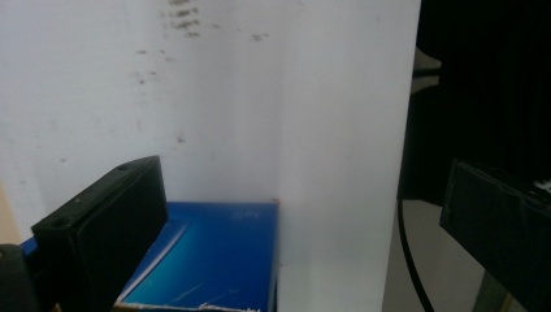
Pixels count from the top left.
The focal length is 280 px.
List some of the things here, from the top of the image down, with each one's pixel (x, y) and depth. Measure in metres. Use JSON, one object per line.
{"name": "white panel", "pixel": [300, 103], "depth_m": 0.311}
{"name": "blue cardboard box", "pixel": [207, 256], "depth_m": 0.253}

